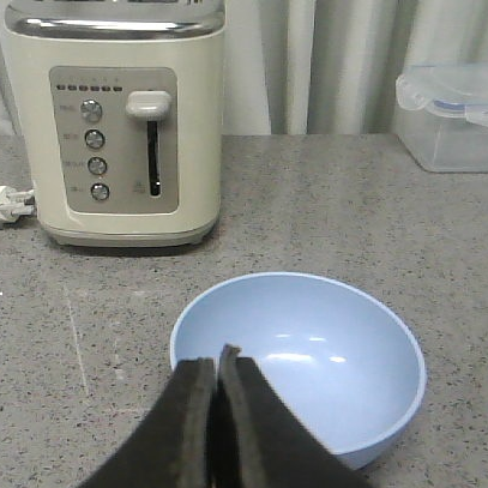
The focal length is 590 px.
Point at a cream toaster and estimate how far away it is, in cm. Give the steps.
Location: (114, 121)
Edge pixels: (20, 120), (221, 125)
Apparent size = √((221 − 20)² + (125 − 120)²) = 201 px
Physical size ≈ 14.1 cm
Distance from the camera = focal length × physical size / apparent size = 590 × 14.1 / 201 = 41.4 cm
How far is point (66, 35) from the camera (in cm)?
37.3
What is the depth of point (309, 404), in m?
0.35
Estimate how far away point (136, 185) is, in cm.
43.2
